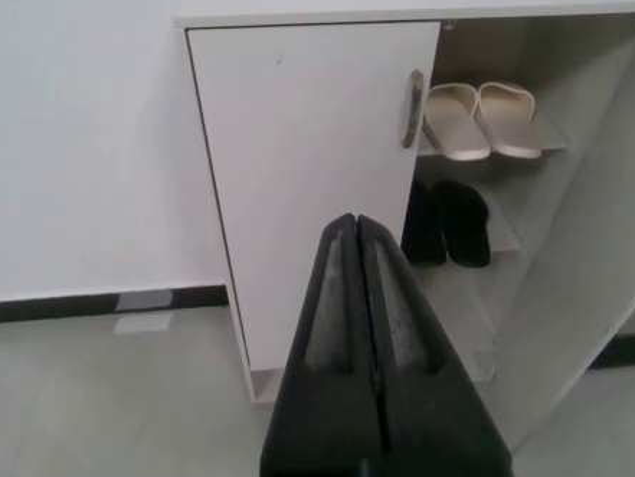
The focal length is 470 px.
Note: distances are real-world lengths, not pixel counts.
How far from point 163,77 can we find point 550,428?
959 millimetres

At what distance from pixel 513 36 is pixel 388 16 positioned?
42.0 cm

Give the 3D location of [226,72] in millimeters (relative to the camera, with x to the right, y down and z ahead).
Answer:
(-86, -157, 453)

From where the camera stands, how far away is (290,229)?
0.61 meters

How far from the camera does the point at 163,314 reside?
111.4 centimetres

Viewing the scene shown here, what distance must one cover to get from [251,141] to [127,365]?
28.26 inches

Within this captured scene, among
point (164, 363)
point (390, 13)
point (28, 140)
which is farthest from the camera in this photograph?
point (164, 363)

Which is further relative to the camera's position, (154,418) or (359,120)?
(154,418)

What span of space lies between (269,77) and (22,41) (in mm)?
447

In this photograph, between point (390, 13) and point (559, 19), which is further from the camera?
point (559, 19)

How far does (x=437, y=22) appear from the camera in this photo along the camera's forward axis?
449 millimetres

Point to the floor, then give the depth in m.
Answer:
(32, 373), 0.996 m

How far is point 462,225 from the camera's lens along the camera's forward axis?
2.653 feet

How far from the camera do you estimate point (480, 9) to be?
43.8cm

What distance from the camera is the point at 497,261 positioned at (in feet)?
2.92

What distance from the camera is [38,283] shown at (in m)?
1.01

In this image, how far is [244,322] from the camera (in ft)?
2.40

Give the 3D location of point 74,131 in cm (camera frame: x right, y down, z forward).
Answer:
(-39.9, -17.5, 78.0)
